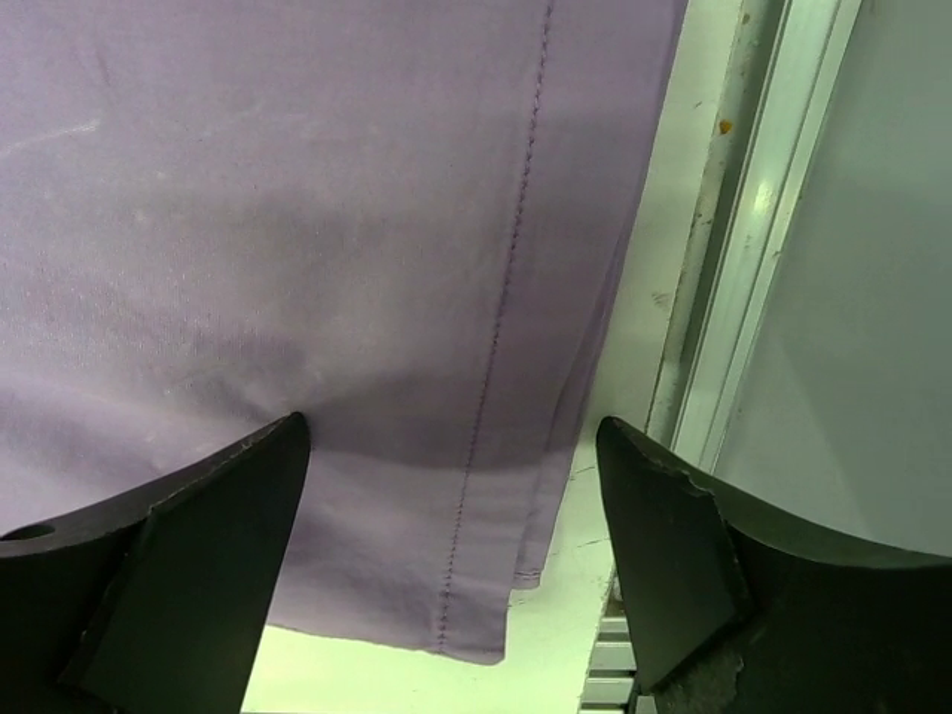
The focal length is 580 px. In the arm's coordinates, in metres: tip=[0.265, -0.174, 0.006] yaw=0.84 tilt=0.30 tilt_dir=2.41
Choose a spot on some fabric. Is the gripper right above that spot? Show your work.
Fabric: at (345, 211)
Going straight down, the gripper lands at: (451, 430)
Error right in the picture: about -0.020 m
Error up in the picture: about 0.058 m
Picture right, in the arm's axes = (cos(yaw), sin(yaw)) = (cos(0.84), sin(0.84)) = (0.667, 0.745)
Picture up, in the arm's axes = (-sin(yaw), cos(yaw)) = (-0.745, 0.667)
Move = error right * picture right + error up * picture up = -0.020 * (0.667, 0.745) + 0.058 * (-0.745, 0.667) = (-0.057, 0.024) m
Target = tip + move = (0.265, -0.174) + (-0.057, 0.024) = (0.208, -0.150) m
Length of the move = sqrt((-0.057)^2 + 0.024^2) = 0.062 m
Lined up (within 0.02 m)? 0.062 >= 0.02, so no
